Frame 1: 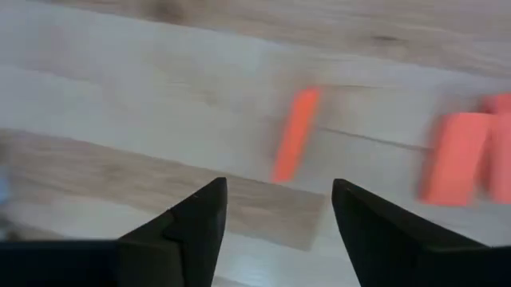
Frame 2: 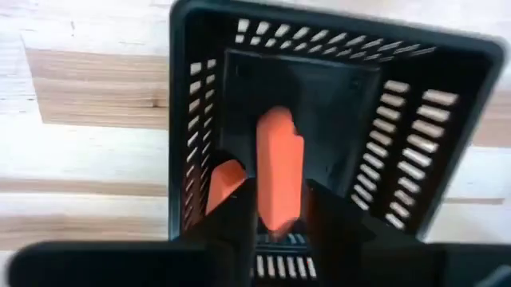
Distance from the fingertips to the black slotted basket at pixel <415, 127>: 6.6 cm.
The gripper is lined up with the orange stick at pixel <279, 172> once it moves 0.1 cm left and 0.7 cm up.
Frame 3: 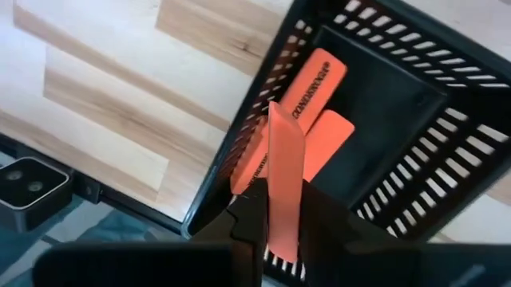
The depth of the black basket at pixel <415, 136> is 15.5 cm.
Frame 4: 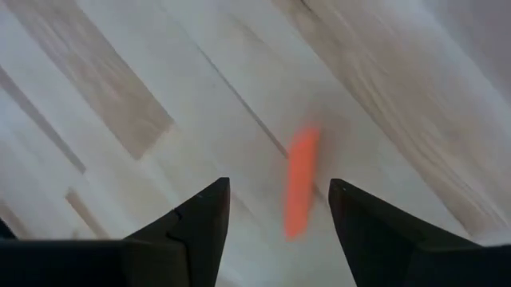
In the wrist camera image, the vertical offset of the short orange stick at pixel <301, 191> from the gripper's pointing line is 2.1 cm down.
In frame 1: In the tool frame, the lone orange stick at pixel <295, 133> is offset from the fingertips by 1.4 cm right, 0.6 cm up and 5.4 cm forward.
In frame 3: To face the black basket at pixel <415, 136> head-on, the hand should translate 8.6 cm right and 0.5 cm up.
